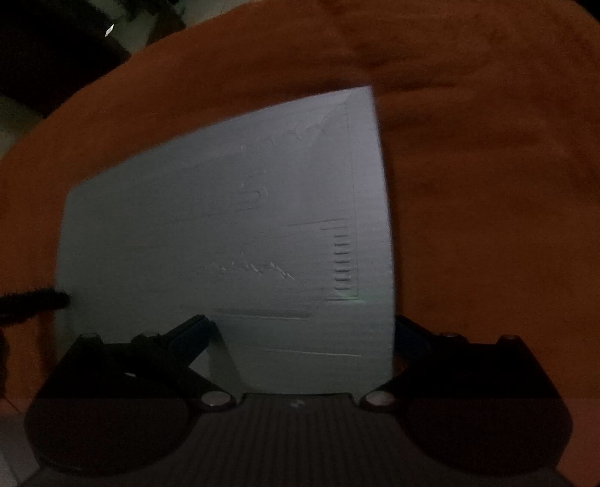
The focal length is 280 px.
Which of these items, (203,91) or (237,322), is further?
(203,91)

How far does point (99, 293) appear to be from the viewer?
179mm

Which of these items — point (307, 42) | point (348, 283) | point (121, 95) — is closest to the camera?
point (348, 283)

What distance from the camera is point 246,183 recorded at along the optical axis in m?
0.151

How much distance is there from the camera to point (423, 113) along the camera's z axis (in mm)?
156

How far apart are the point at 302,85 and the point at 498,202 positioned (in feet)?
0.534

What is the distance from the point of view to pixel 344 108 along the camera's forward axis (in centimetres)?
14.3

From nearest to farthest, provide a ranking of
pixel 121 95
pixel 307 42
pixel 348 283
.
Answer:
pixel 348 283 < pixel 307 42 < pixel 121 95

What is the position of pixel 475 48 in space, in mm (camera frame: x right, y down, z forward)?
(137, -167, 144)

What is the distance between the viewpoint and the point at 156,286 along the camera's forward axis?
0.523ft

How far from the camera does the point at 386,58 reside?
6.51 inches

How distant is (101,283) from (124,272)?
0.034 metres

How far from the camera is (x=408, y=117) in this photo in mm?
159

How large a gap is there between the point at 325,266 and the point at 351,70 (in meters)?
0.153

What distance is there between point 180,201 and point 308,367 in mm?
125

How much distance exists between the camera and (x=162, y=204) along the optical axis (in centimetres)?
16.8

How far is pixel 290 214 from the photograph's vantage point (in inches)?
5.52

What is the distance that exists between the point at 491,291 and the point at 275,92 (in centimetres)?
20.7

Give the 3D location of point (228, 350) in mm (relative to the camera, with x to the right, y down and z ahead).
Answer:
(-40, 50, 138)

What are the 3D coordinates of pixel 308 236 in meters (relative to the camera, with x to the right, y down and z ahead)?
(0.002, -0.010, 0.136)

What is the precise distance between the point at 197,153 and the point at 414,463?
187 mm

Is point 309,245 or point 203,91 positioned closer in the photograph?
point 309,245
